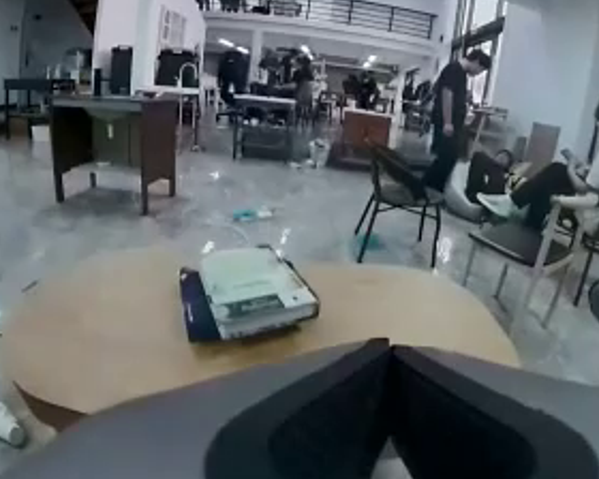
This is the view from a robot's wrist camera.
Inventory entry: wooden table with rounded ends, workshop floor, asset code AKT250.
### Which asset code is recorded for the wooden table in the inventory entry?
The asset code is AKT250.

### Length of the straight line joining point <486, 155> and the table located at <108, 321>? Roughly is fine. Use a full sentence.
From point <486, 155> to the table located at <108, 321> it is 2.7 meters.

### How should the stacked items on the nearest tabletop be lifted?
Grip them firmly from both sides and keep them level.

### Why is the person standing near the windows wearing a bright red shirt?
The shirt is black, not red.

### Work out whether point <251, 195> or the table located at <108, 321> is the more distant one. Use a full sentence.
Of point <251, 195> and the table located at <108, 321>, the one with the larger depth is point <251, 195>.

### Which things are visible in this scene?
The scene shows a wooden table with books on it, chairs, desks, several people, a railing and a shiny floor.

